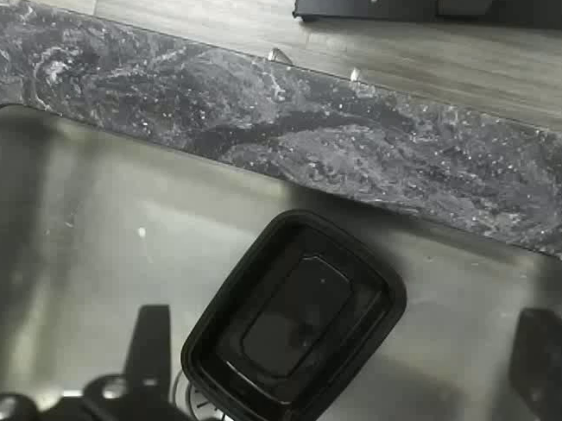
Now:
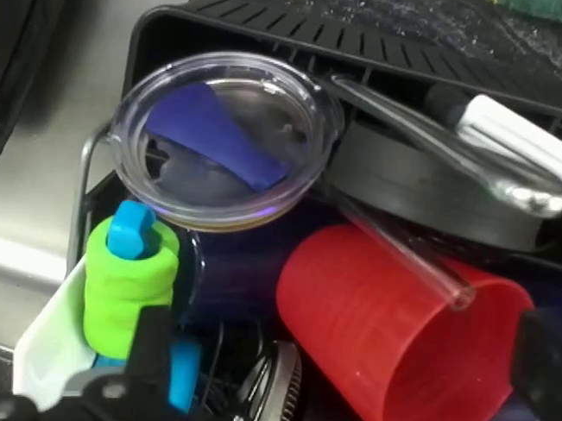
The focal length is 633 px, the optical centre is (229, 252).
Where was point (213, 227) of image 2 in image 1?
out of view
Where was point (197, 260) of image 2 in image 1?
out of view
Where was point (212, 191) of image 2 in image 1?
out of view
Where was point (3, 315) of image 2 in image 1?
out of view
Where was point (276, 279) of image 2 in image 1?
out of view
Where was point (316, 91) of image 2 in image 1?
out of view
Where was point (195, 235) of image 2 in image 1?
out of view
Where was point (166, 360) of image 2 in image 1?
on the gripper
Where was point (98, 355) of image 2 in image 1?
out of view
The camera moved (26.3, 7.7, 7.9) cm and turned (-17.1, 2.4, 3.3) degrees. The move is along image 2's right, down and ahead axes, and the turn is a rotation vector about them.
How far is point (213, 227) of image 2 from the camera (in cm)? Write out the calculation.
Match in image 1: out of view, so can't triangulate
Depth ≈ 24.3 cm
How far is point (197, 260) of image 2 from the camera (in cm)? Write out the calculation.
Match in image 1: out of view, so can't triangulate
Depth ≈ 26.5 cm
